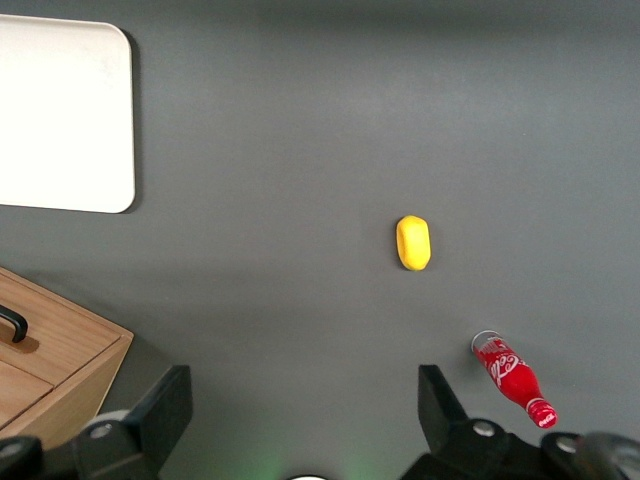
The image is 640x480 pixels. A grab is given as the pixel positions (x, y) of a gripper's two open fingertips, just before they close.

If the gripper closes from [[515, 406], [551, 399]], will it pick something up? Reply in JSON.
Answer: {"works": true}

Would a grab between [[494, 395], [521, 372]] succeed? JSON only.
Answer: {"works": false, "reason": "misses"}

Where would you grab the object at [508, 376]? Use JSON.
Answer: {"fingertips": [[514, 411], [547, 388]]}

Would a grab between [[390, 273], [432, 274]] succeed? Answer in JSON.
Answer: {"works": false, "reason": "slips"}

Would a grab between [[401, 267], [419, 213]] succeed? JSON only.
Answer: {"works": true}

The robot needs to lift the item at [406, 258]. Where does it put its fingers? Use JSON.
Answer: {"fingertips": [[390, 242], [433, 240]]}

